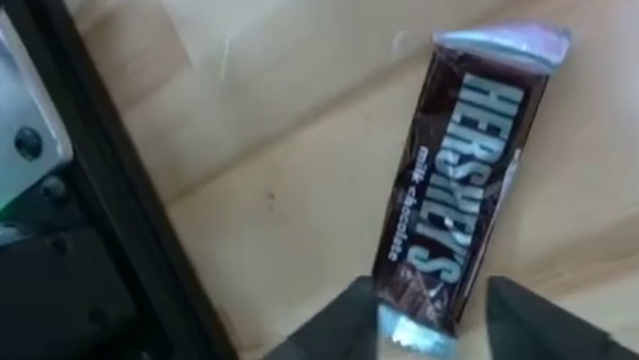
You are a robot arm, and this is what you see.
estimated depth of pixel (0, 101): 15.1 cm
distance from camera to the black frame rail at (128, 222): 15.4 cm
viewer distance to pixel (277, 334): 15.6 cm
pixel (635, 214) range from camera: 10.6 cm
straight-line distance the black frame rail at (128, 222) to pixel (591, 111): 13.1 cm
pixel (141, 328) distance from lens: 15.0 cm
